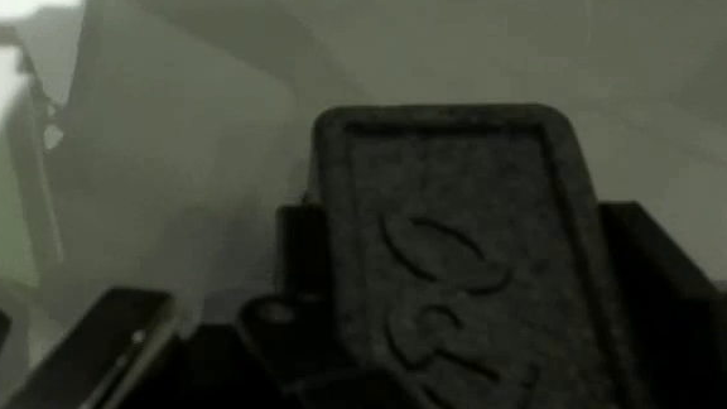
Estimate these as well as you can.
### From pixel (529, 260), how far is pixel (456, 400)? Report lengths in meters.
0.029 meters

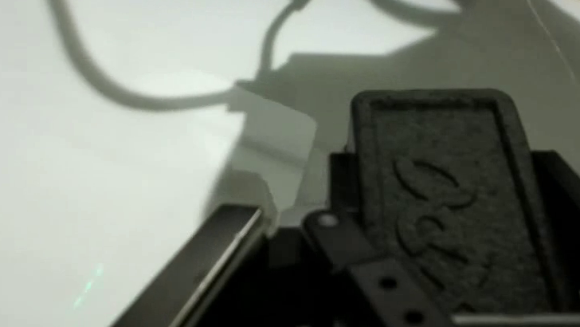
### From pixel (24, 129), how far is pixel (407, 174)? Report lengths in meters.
0.189 meters

